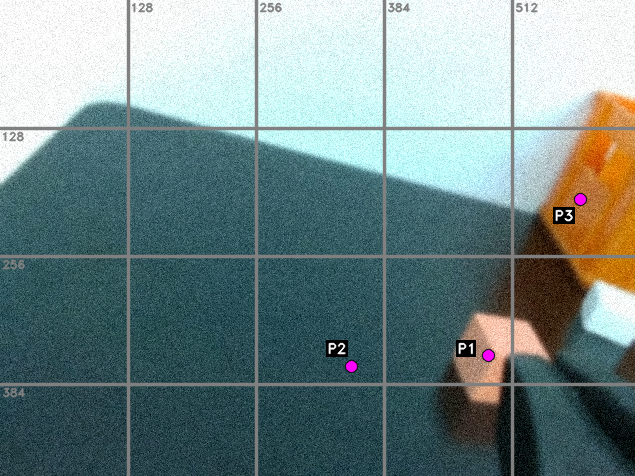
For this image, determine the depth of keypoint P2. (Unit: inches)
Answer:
13.7 in.
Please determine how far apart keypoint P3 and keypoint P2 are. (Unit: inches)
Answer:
12.6 in.
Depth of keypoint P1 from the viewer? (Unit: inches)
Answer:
13.4 in.
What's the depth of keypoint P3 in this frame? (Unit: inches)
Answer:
21.6 in.
